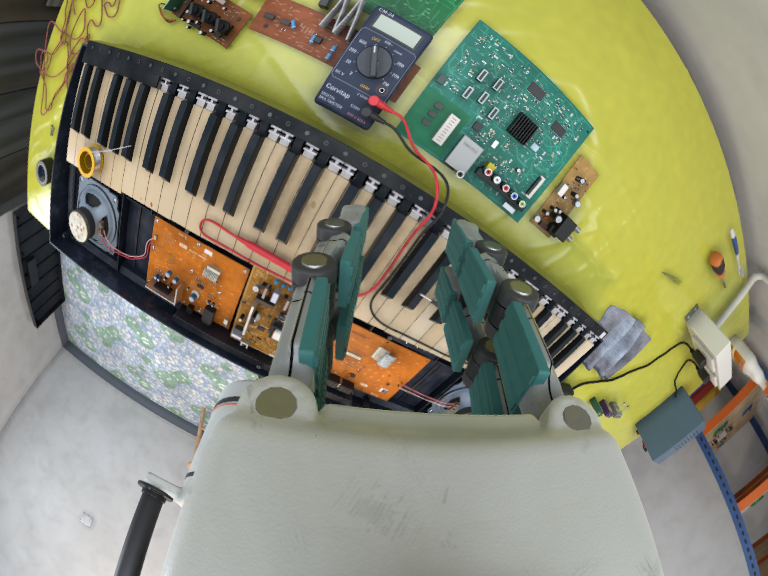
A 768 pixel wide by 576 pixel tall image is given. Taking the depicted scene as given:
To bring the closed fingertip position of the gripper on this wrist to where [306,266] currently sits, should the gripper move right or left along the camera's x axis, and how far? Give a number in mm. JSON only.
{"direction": "left", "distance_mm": 34}

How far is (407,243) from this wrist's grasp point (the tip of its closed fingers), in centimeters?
16.6

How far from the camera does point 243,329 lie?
0.415m

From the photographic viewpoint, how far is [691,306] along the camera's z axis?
42.8 centimetres

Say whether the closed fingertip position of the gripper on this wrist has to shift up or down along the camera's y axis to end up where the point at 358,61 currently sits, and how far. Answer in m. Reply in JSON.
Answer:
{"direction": "up", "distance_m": 0.210}

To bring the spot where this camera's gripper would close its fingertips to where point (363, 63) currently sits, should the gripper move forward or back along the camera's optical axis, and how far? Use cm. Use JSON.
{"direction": "forward", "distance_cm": 9.1}

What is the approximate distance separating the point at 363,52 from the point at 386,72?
0.031m

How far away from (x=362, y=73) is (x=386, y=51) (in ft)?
0.107

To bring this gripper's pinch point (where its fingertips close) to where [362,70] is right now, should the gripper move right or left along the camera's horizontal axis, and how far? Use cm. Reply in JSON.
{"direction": "left", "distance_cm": 3.1}

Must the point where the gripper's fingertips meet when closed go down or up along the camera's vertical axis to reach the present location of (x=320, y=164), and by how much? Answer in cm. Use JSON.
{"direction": "up", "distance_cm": 10.9}

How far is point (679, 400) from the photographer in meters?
0.570

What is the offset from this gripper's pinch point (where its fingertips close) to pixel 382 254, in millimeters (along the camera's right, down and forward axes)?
(-12, -27, 172)

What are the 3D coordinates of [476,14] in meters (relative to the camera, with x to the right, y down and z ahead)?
(0.099, -0.293, 0.225)

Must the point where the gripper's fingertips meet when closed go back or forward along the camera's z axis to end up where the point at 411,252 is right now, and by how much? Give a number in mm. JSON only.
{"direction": "forward", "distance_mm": 171}

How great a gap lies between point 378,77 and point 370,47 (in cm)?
3.3

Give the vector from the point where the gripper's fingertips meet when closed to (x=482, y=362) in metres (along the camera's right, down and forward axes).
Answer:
(0.027, 0.037, -0.037)

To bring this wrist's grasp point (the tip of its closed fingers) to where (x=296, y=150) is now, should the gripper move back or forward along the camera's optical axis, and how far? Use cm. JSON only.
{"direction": "forward", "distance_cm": 11.4}

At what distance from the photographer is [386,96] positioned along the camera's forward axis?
0.858ft

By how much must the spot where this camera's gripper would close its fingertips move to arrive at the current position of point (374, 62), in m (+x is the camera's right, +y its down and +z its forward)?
(-0.019, -0.202, 0.084)

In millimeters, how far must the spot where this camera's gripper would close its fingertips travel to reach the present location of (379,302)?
207
